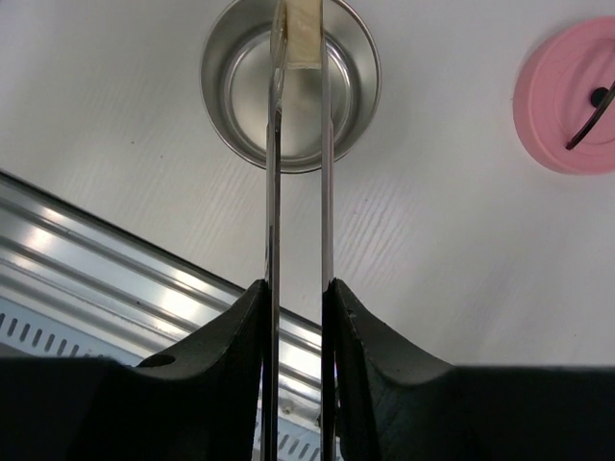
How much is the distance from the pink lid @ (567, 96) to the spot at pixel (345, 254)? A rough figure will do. Approximately 22cm
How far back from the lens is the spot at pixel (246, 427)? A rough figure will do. Approximately 9cm
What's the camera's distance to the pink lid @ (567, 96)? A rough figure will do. Approximately 30cm
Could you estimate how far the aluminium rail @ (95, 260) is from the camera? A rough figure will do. Approximately 32cm
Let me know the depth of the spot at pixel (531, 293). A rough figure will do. Approximately 34cm
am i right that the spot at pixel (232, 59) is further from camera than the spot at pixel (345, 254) No
